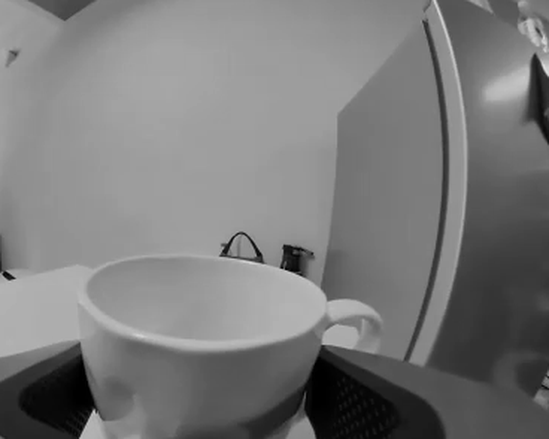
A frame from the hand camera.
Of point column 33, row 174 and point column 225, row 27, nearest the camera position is point column 225, row 27.
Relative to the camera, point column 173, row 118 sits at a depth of 37.2 in.
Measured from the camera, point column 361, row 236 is 21.7 in away.
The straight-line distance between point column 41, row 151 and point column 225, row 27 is 60.8 in.
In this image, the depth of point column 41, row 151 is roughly 41.8 in.
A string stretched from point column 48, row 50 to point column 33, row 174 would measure 45.4 in.
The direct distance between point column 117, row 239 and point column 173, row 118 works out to 27.6 in.
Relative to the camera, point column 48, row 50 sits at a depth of 41.0 in.
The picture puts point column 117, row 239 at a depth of 39.3 in.
